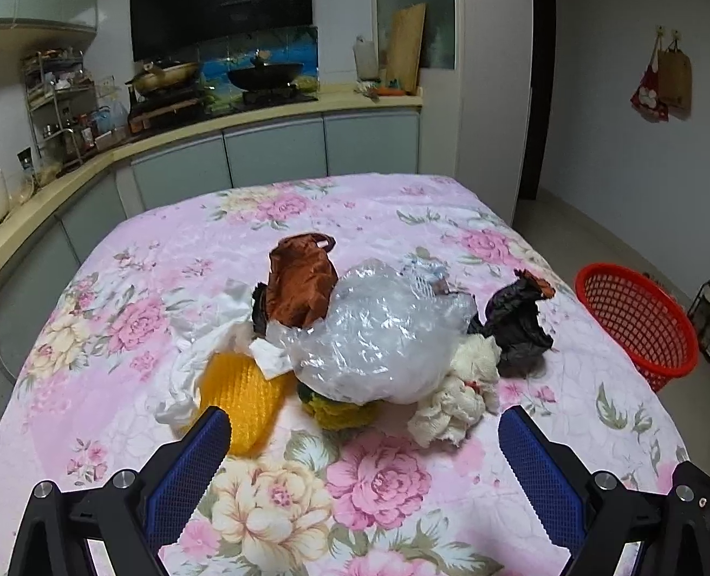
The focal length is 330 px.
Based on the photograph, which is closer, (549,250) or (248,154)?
(248,154)

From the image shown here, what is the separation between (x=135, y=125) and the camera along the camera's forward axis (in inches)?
47.83

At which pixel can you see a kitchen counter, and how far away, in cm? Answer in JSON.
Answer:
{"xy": [95, 164], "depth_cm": 78.2}

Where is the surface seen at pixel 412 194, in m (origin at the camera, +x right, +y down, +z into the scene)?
(0.092, -0.151, 0.520)

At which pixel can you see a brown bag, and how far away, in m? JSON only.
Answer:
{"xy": [300, 280], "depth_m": 0.223}

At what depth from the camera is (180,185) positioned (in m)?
1.08

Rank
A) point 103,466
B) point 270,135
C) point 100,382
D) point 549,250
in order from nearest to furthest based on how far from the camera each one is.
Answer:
point 103,466 → point 100,382 → point 270,135 → point 549,250

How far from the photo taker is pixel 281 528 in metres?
0.15

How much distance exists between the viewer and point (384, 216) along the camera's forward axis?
1.491ft

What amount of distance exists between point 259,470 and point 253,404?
0.146 ft

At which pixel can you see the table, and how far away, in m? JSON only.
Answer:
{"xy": [108, 305], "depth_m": 0.327}

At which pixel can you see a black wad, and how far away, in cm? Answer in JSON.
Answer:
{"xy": [518, 323], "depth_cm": 21.7}

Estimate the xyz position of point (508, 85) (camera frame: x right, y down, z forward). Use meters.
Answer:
(0.522, -0.720, 0.920)

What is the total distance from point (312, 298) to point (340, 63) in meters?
1.71

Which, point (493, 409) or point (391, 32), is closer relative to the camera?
point (493, 409)

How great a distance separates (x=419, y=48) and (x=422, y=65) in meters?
0.07

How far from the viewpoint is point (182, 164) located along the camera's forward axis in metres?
1.04

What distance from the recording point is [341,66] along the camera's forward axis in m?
1.46

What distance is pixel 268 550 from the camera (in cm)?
14.0

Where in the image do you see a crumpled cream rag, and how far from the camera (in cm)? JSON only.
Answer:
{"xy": [455, 391], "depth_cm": 18.8}

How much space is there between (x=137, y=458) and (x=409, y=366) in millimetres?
205

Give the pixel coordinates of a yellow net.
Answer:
[240,391]

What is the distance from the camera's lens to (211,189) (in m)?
1.13
